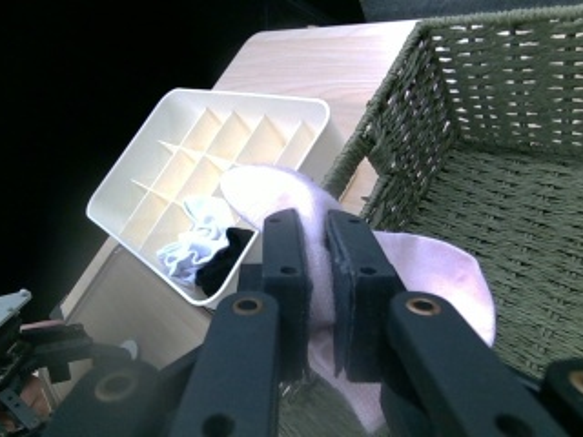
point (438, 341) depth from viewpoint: 2.5 inches.
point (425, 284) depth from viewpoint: 5.3 inches.
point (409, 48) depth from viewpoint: 9.8 inches.
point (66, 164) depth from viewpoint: 45.9 inches.
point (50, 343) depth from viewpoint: 14.1 inches.
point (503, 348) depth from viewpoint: 9.5 inches.
